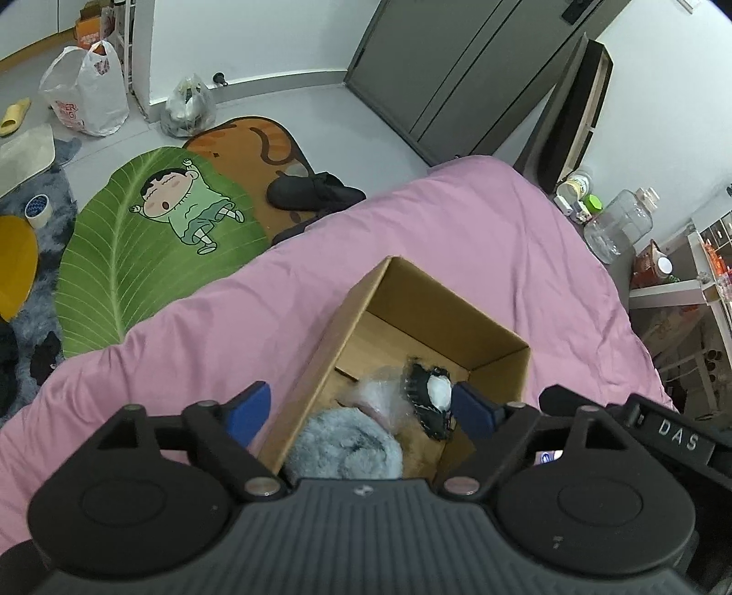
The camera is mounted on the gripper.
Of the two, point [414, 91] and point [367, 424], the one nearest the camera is point [367, 424].
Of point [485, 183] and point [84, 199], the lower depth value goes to point [485, 183].
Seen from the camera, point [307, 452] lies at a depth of twenty-two centimetres.
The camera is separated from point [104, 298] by sixty-three centimetres.
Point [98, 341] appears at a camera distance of fifty-nine centimetres.
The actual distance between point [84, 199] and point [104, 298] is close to thirty-five centimetres.
